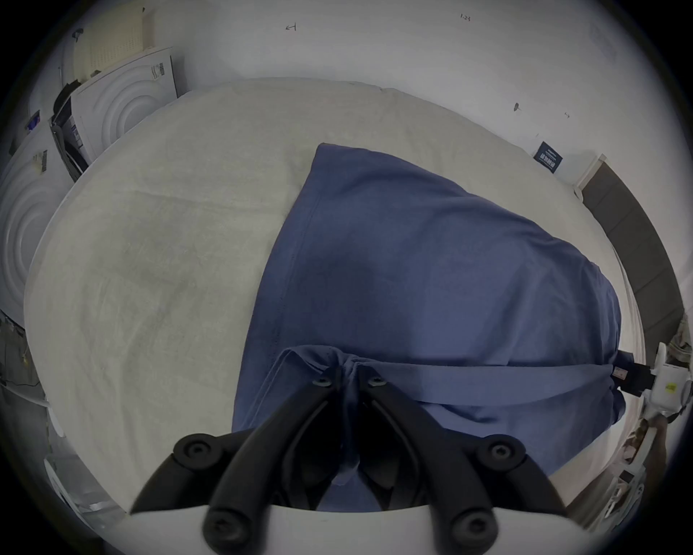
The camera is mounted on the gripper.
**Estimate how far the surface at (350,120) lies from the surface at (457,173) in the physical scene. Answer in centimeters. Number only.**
19.1

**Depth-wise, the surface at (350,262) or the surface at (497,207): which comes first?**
surface at (350,262)

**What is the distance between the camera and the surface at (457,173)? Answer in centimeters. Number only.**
24.5

